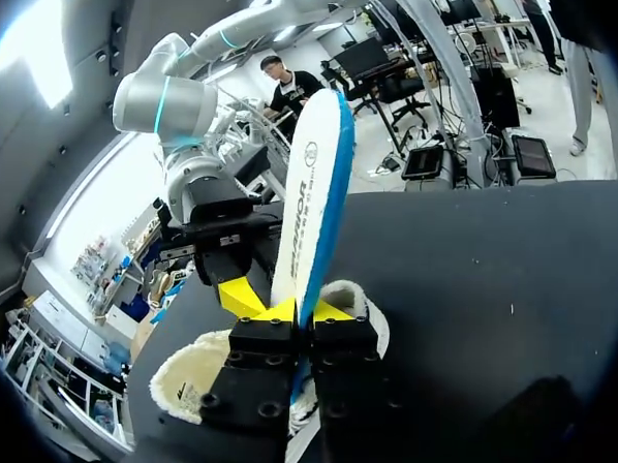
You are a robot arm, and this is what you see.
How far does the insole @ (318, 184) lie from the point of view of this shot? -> Roughly 8.1cm.
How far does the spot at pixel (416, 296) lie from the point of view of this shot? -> Roughly 17.2cm.
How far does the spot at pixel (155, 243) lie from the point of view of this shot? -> Roughly 314.9cm.
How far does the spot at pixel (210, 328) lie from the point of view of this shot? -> Roughly 31.6cm.
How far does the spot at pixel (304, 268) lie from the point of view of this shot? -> Roughly 9.4cm.
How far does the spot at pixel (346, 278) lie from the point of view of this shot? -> Roughly 23.6cm.
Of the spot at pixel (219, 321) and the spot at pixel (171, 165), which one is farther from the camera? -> The spot at pixel (219, 321).
